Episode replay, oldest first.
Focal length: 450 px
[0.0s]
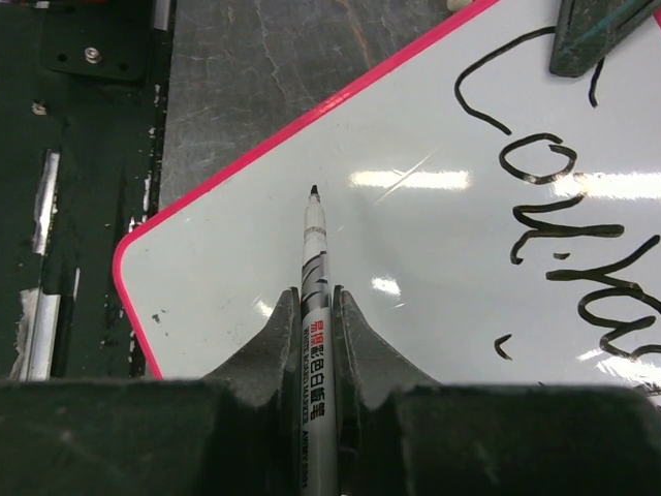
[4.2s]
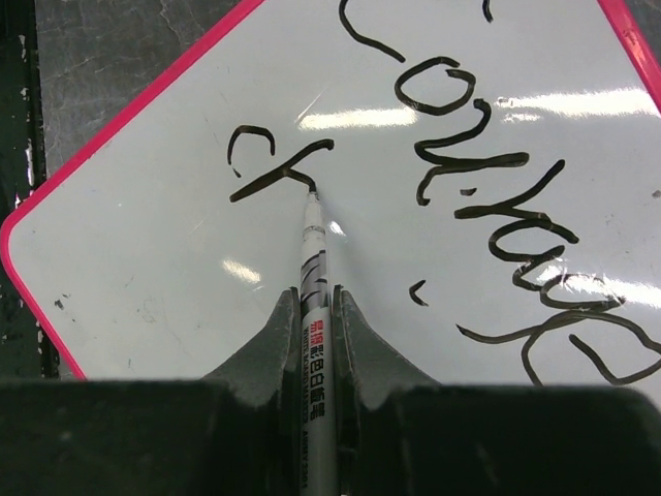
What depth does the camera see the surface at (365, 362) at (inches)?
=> about 3.3 inches
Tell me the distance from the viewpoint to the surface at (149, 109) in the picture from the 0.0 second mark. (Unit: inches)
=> about 12.9 inches
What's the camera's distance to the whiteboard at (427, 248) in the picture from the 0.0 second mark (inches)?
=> about 8.2 inches
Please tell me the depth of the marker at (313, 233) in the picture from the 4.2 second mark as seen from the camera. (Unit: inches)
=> about 6.3 inches
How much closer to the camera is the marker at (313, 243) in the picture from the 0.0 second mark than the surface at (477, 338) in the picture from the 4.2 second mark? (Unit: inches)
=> 1.1 inches
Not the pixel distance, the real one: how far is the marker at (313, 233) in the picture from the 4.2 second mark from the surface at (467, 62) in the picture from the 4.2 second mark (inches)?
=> about 3.4 inches
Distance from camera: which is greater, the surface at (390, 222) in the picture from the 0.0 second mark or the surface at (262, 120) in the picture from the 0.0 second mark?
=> the surface at (262, 120) in the picture from the 0.0 second mark
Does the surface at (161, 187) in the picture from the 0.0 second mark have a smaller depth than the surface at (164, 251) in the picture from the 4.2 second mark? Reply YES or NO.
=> NO
